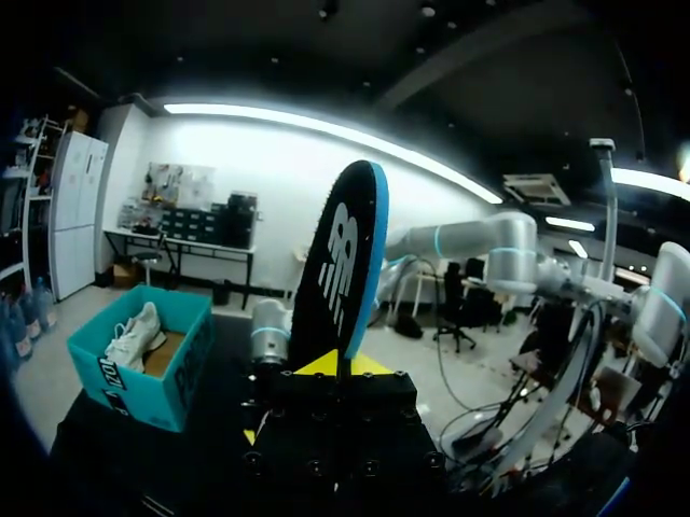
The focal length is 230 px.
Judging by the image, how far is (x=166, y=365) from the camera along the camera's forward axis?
41.8cm

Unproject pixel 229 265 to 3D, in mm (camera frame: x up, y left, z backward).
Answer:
(-15, 1612, -2858)

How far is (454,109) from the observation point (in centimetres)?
242.8

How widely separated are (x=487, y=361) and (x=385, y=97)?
3569mm

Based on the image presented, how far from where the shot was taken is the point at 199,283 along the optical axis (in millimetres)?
2755

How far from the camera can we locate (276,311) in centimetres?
56.3

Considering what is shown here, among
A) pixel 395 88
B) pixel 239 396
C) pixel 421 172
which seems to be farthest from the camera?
pixel 421 172

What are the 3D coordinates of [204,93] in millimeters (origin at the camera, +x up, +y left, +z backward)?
(2322, 1917, -1963)

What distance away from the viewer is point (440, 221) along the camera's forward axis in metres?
3.73

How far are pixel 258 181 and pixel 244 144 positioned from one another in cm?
59.3

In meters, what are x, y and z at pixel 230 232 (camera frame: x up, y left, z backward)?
(0.383, 1.369, -2.435)

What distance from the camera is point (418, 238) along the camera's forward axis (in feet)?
2.06

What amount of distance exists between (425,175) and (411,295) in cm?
209.6

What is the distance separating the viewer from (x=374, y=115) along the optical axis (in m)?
2.75

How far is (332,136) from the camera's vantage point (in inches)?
115.80

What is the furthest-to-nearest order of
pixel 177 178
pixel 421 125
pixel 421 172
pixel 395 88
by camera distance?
pixel 421 172
pixel 421 125
pixel 177 178
pixel 395 88

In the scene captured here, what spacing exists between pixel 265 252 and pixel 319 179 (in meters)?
1.25

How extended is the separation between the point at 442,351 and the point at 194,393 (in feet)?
8.98

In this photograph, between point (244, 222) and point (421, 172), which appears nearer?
point (244, 222)

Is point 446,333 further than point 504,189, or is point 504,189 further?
point 504,189

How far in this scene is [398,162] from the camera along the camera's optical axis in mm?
3328

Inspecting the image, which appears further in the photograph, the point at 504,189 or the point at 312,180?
the point at 504,189

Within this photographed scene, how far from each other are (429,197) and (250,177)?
9.344 feet
